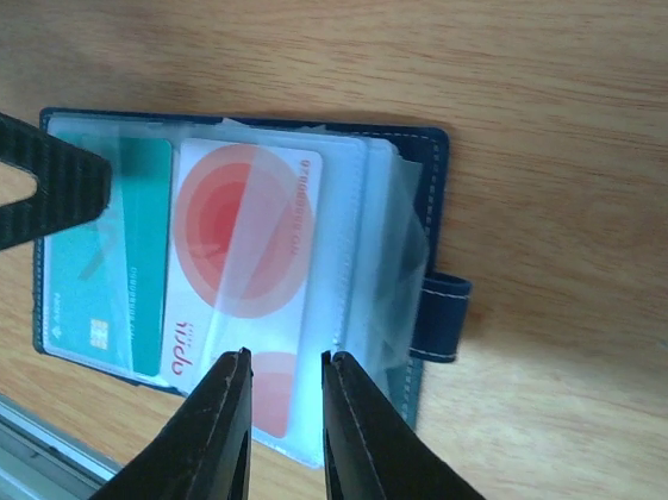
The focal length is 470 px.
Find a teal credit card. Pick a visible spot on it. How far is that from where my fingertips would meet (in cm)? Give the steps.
Where the fingertips would meet: pixel (286, 376), depth ≈ 9.5 cm
Teal credit card: pixel (102, 264), depth ≈ 17.4 cm
Forward = object depth − fingertip depth = 17.4 − 9.5 = 7.9 cm
Right of the fingertips ≈ -6.8 cm
Down from the fingertips ≈ -1.4 cm
Straight-line distance = √(forward² + right² + down²) = √(7.9² + (-6.8)² + (-1.4)²) = 10.5 cm
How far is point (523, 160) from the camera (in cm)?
12.4
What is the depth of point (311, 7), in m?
0.144
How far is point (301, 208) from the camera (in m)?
0.133
